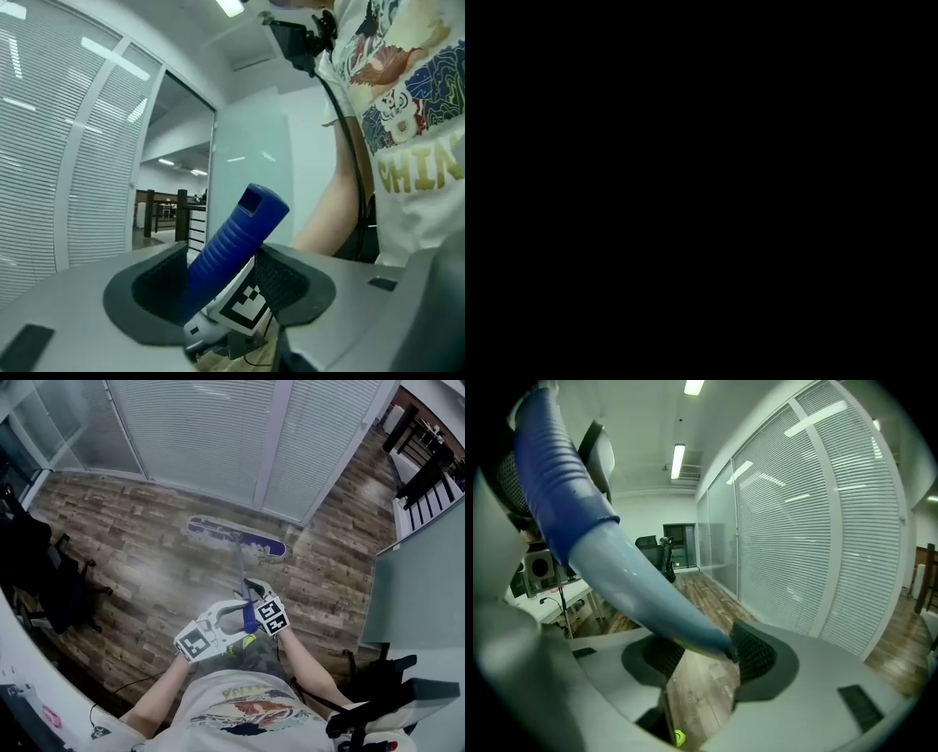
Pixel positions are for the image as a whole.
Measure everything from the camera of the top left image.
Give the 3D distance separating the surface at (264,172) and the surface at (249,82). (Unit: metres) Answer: 1.868m.
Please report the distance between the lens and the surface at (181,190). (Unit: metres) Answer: 2.746m.
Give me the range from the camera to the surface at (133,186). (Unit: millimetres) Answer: 899mm.
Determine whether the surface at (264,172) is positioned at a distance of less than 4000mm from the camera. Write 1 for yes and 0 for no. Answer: 1
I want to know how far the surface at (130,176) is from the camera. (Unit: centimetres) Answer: 88.5cm.
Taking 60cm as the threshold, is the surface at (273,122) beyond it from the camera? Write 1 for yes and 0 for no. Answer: 1
